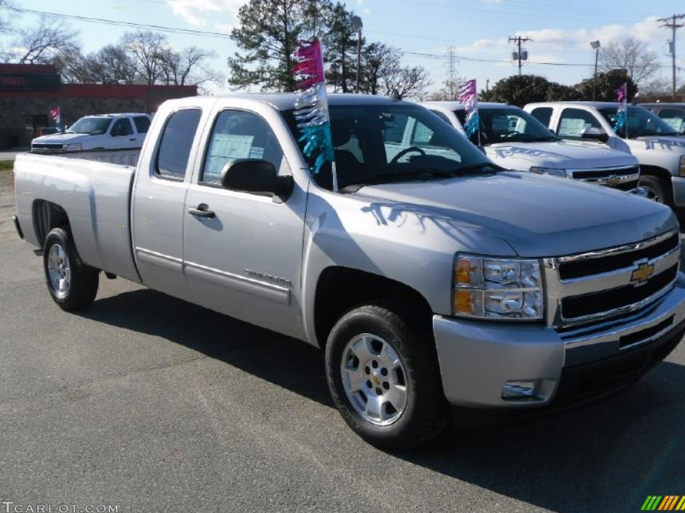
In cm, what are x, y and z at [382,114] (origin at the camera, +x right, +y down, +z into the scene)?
(28, -100, 493)

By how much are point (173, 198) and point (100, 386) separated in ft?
4.52

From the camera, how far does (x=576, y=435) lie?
392 cm

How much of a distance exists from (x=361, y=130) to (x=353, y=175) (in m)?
0.48

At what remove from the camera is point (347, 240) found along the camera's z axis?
3.76 metres

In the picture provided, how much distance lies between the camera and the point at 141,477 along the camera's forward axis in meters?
3.54

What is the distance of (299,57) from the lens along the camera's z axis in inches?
167

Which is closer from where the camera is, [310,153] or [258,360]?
[310,153]

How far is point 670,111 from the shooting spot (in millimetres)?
12565

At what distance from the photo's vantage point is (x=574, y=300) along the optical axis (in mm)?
3321

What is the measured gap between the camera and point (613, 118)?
1067 centimetres

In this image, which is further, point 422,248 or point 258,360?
point 258,360

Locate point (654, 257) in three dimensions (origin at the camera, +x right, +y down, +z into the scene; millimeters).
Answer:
(1659, 4, 3752)

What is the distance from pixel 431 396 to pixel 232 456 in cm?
112

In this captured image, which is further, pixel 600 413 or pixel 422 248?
pixel 600 413

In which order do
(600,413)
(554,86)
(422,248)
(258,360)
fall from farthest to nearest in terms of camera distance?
(554,86) > (258,360) > (600,413) > (422,248)

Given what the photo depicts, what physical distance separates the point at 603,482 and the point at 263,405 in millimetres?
2027

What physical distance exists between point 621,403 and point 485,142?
5.45 m

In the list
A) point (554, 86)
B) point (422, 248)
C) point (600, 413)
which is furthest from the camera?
point (554, 86)

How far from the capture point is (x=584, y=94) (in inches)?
1346

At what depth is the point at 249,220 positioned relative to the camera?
435 centimetres

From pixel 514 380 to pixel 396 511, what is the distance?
80 centimetres

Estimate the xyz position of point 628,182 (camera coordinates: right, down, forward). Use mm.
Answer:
(3565, -927, 8778)
